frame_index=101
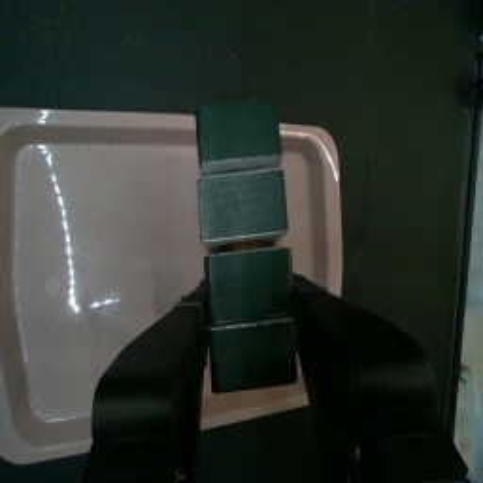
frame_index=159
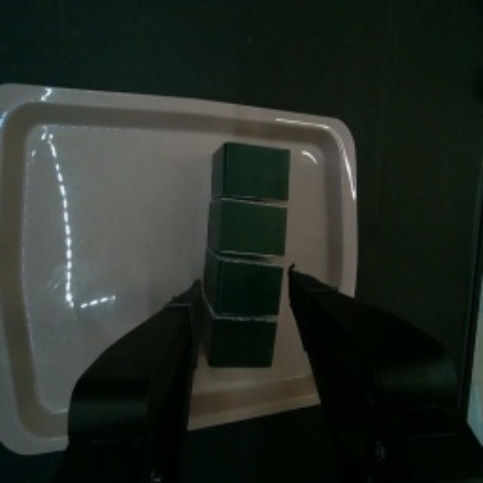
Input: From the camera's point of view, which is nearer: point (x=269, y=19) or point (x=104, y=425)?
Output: Going with point (x=104, y=425).
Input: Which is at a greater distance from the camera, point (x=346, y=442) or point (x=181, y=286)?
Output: Probably point (x=181, y=286).
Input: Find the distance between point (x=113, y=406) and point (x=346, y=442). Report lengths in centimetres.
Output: Close to 7.7 cm.
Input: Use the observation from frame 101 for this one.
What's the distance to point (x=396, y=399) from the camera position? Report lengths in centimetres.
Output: 7.2 cm or so.
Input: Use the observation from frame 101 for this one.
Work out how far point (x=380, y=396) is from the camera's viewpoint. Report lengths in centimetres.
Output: I'd say 7.2 cm.
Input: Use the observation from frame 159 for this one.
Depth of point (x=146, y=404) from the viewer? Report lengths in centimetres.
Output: That's 6.9 cm.
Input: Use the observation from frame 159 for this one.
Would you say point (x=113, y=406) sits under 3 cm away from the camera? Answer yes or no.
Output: No.
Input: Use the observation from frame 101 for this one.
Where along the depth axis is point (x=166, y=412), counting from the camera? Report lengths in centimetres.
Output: It's roughly 6.9 cm from the lens.
